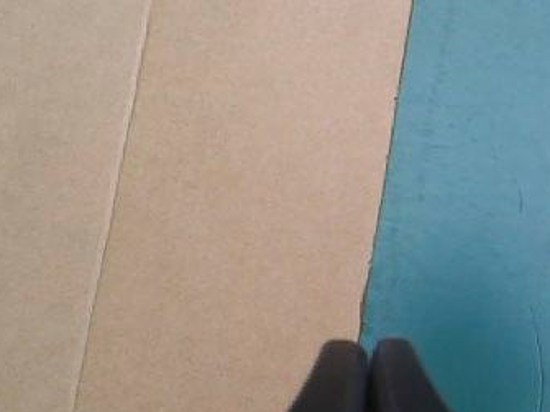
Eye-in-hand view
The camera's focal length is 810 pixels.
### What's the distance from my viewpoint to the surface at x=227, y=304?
298 millimeters

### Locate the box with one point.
x=82, y=158

